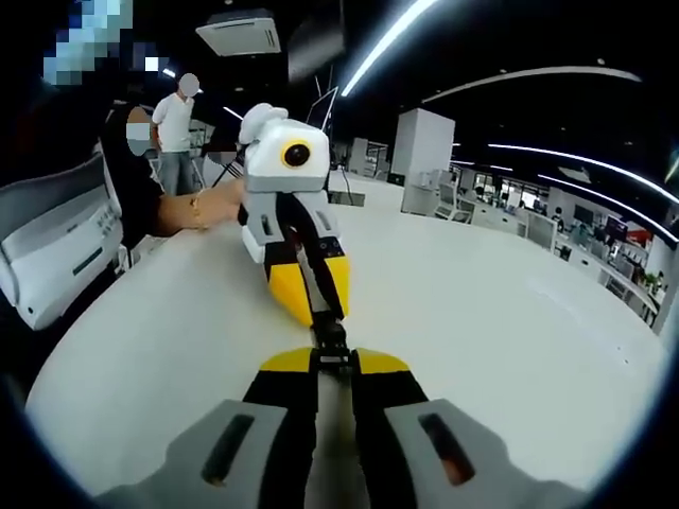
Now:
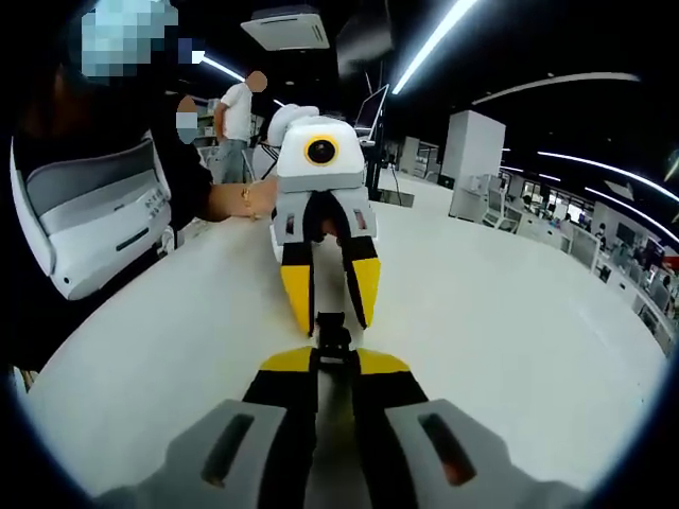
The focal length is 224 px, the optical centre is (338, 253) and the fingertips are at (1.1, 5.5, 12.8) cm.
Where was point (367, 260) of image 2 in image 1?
[337, 258]
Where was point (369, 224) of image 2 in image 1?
[333, 225]
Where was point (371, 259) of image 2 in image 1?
[340, 257]
